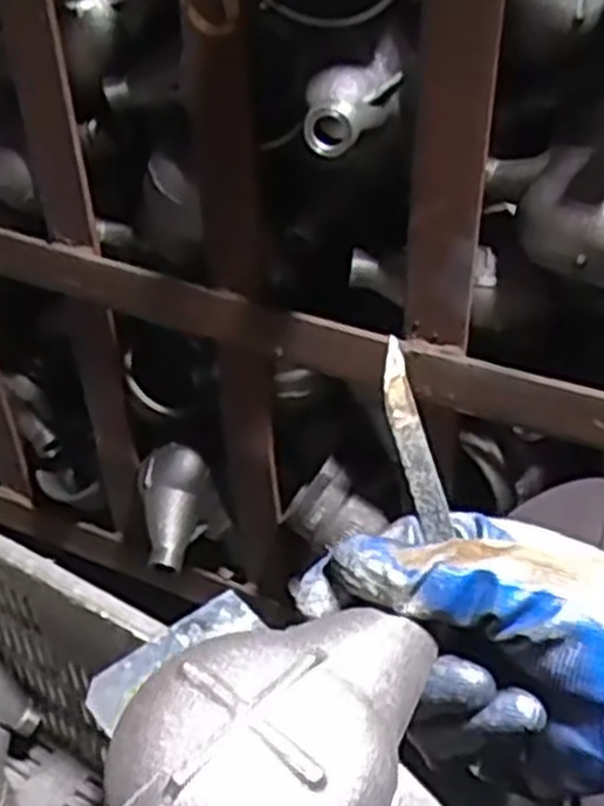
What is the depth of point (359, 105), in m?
0.450
